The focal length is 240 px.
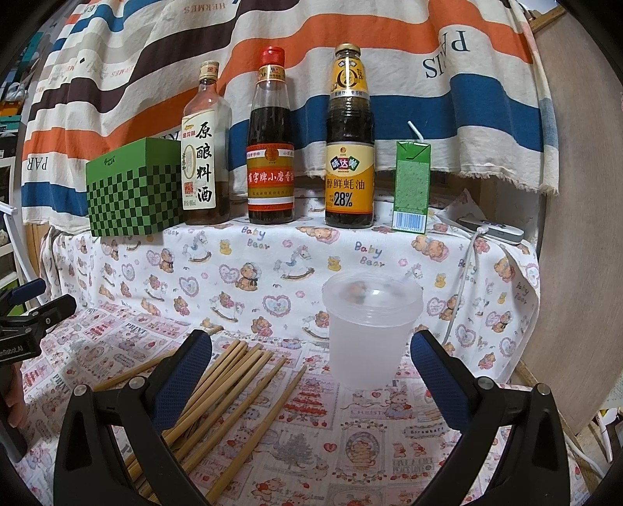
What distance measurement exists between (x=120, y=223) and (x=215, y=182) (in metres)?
0.165

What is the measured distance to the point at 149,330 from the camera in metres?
0.294

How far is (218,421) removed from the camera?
171mm

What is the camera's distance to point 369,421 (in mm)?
177

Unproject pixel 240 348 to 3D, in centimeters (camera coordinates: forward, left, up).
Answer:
(27.5, 8.9, -10.7)

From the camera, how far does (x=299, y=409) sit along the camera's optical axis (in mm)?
194

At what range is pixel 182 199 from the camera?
32.5cm

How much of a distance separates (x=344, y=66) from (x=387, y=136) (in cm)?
11.5

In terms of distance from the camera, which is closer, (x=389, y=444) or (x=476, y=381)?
(x=476, y=381)

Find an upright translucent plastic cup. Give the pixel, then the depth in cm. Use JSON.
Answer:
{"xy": [370, 331], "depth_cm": 18.4}

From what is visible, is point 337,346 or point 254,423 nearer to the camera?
point 254,423

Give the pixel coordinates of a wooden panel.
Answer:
(576, 233)

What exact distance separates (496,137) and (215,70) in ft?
1.240

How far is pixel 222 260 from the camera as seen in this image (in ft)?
0.939

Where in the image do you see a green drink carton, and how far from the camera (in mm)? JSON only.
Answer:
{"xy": [412, 187], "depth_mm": 245}

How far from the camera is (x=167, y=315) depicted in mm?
333

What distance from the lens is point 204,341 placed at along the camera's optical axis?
9.0 centimetres

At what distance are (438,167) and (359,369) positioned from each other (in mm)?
277

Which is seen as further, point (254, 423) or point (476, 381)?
point (254, 423)

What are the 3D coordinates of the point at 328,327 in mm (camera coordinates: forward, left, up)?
(299, -21, -84)
